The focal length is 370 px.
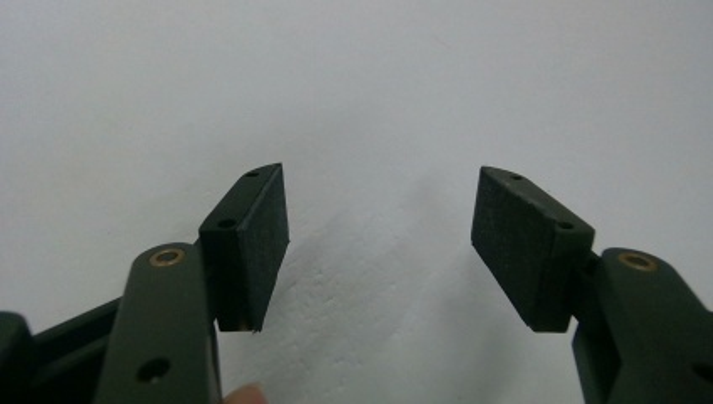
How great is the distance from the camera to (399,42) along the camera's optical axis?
0.576 ft

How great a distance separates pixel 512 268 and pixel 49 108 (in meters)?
0.187

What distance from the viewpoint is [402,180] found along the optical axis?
0.137 meters

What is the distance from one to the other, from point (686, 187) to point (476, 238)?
91 mm

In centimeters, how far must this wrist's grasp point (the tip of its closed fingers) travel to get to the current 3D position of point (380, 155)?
3.8

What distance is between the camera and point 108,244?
0.404 ft

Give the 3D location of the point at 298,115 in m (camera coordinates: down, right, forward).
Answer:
(-0.036, -0.024, 0.152)

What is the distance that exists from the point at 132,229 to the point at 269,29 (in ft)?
0.374

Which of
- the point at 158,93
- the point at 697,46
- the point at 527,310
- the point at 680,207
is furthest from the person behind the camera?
the point at 697,46

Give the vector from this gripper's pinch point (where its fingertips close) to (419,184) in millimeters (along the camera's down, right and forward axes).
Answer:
(-2, 19, 29)

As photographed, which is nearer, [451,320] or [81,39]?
[451,320]

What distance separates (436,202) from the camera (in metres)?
0.132

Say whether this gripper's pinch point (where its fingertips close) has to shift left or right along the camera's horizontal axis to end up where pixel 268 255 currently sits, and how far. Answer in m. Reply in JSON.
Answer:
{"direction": "left", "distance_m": 0.026}

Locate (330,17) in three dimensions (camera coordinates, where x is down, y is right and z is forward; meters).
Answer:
(-0.093, -0.013, 0.184)

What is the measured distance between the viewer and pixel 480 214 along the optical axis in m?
0.103

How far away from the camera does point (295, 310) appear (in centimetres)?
11.3

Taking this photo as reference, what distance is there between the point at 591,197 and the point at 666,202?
0.028m

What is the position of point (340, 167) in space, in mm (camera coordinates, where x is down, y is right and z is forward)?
(-13, -6, 140)

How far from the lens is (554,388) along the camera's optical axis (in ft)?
0.339

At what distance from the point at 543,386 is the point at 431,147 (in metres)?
0.088

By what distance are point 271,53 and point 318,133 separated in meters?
0.054

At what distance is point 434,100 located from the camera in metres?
0.158

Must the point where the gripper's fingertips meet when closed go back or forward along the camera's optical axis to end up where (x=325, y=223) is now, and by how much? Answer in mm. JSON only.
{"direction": "forward", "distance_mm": 20}

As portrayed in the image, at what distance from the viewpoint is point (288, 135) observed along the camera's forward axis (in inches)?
5.79

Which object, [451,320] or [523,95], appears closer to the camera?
[451,320]

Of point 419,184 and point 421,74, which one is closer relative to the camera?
point 419,184

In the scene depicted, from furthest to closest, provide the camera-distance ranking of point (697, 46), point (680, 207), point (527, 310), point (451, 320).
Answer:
1. point (697, 46)
2. point (680, 207)
3. point (451, 320)
4. point (527, 310)
